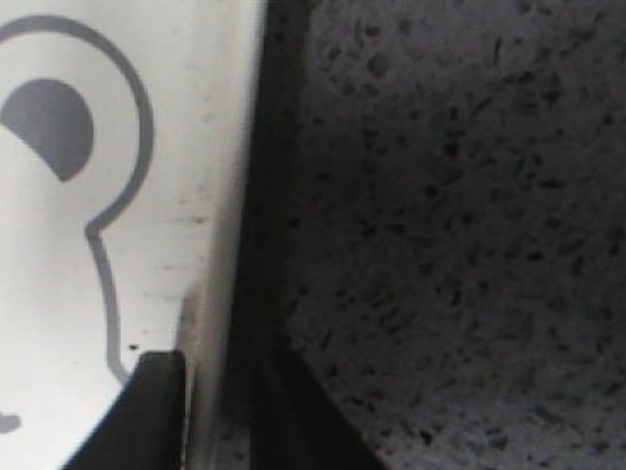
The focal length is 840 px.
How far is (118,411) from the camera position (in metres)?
0.094

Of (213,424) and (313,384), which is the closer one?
(313,384)

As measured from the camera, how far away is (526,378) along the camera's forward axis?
120 mm

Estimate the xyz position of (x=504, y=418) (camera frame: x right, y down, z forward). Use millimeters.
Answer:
(26, 25, 121)

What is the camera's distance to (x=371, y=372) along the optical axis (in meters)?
0.125

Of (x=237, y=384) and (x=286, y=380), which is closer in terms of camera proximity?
(x=286, y=380)

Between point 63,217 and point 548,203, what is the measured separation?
7.2cm

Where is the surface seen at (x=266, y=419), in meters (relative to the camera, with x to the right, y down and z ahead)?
(-0.006, 0.022, 0.102)

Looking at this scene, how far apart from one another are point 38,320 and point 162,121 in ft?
0.127

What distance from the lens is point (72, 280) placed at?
0.131 metres

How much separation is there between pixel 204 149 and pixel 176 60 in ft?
0.046

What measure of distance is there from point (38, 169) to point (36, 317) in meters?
0.024

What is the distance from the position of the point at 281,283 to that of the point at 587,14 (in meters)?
0.056

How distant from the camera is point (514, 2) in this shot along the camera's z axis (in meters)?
0.116

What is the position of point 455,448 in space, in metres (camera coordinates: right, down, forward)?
(0.020, 0.030, 0.123)

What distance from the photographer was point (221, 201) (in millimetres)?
125

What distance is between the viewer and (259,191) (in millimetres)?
125

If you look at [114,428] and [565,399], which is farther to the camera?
[565,399]

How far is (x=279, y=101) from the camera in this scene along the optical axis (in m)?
0.123

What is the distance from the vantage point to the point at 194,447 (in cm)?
12.2
